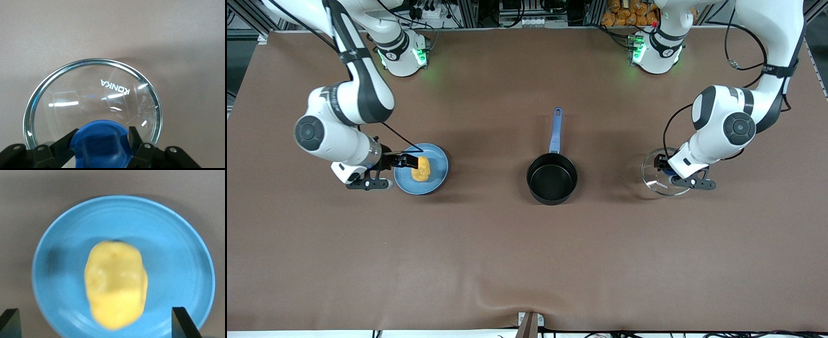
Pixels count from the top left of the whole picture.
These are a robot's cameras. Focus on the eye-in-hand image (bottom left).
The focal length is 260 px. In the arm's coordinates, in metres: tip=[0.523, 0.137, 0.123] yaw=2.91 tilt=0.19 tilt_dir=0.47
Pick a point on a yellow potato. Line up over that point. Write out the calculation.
Yellow potato: pixel (116, 283)
Where the gripper would land: (113, 265)
Offset right in the image: about 0.004 m
Offset up in the image: about -0.016 m
Image right, in the arm's axes = (cos(yaw), sin(yaw)) = (cos(2.91), sin(2.91)) = (-0.973, 0.230)
Image up, in the arm's axes = (-sin(yaw), cos(yaw)) = (-0.230, -0.973)
Move = offset right * image right + offset up * image up = 0.004 * (-0.973, 0.230) + (-0.016) * (-0.230, -0.973) = (0.000, 0.016) m
Goal = tip + move = (0.523, 0.137) + (0.000, 0.016) = (0.523, 0.153) m
Distance to move = sqrt(0.000^2 + 0.016^2) = 0.016 m
Already lined up (within 0.02 m)? 0.016 < 0.02, so yes
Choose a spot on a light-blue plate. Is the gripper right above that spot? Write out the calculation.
Light-blue plate: pixel (181, 253)
Where the gripper would land: (113, 265)
Offset right in the image: about 0.068 m
Offset up in the image: about 0.000 m
Image right, in the arm's axes = (cos(yaw), sin(yaw)) = (cos(2.91), sin(2.91)) = (-0.973, 0.230)
Image up, in the arm's axes = (-sin(yaw), cos(yaw)) = (-0.230, -0.973)
Move = offset right * image right + offset up * image up = 0.068 * (-0.973, 0.230) + 0.000 * (-0.230, -0.973) = (-0.066, 0.016) m
Goal = tip + move = (0.523, 0.137) + (-0.066, 0.016) = (0.457, 0.153) m
Distance to move = sqrt((-0.066)^2 + 0.016^2) = 0.068 m
Lined up (within 0.02 m)? 0.068 >= 0.02, so no
